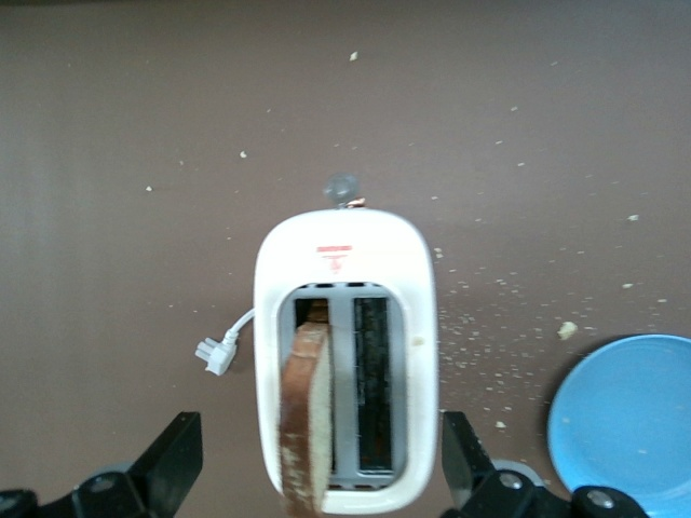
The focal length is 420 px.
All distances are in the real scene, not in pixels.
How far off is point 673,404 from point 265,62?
553 millimetres

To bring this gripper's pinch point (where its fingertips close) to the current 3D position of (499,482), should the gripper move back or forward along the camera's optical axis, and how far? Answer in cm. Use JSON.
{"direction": "back", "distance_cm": 6.1}

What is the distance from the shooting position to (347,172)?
0.44m

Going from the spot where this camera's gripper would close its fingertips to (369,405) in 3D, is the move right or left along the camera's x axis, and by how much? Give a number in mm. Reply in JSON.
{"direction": "right", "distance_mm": 25}

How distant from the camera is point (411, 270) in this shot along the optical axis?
0.29 m

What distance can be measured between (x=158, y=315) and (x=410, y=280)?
324 mm

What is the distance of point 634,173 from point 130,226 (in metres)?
0.54

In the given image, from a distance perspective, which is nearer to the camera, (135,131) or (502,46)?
(502,46)

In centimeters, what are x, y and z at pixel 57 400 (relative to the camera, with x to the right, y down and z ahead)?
(-34.7, 16.4, 49.4)

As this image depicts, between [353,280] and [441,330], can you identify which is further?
[441,330]

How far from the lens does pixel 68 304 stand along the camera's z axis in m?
0.48

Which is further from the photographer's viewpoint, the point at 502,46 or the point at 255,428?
the point at 255,428

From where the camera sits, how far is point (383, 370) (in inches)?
12.00

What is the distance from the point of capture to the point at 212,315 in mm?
468

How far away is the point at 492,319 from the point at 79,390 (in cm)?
48.2

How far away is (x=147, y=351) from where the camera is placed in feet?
1.57

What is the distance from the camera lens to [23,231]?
483 millimetres

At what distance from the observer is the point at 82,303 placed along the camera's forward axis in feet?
1.58

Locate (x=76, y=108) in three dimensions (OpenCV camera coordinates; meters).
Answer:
(-0.308, -0.175, 0.467)

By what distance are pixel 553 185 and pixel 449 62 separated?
165mm

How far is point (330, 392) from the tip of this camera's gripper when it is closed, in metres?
0.14

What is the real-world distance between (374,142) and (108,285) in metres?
0.34

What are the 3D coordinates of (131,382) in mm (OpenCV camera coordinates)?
(-254, 139, 483)

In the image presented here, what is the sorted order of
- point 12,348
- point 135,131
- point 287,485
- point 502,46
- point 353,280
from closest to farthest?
point 287,485
point 353,280
point 502,46
point 135,131
point 12,348

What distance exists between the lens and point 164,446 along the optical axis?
124mm

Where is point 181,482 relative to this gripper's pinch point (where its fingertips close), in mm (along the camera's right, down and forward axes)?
(-44, 8, -31)

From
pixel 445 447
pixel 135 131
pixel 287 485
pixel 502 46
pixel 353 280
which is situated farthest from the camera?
pixel 135 131
